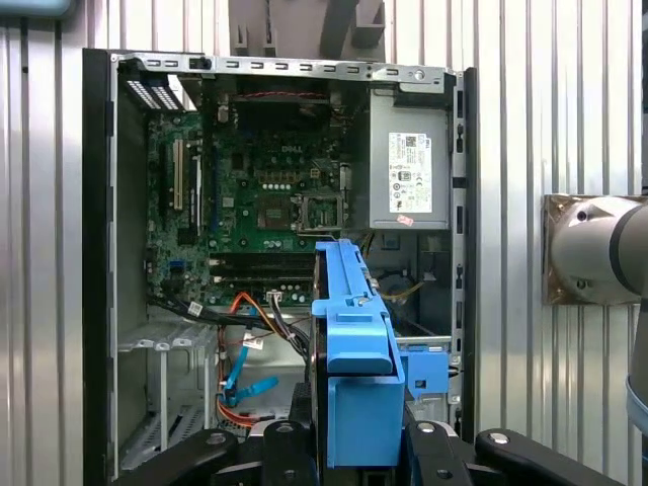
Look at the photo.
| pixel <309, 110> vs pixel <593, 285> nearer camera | pixel <309, 110> |
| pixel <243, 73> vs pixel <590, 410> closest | pixel <243, 73> |
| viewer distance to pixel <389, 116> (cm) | 39.0 |
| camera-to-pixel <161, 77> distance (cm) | 37.1 |
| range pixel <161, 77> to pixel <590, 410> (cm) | 71.1 |
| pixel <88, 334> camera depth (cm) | 34.7 |
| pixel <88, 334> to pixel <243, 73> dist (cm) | 26.8 |
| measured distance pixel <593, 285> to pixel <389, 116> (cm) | 37.7 |
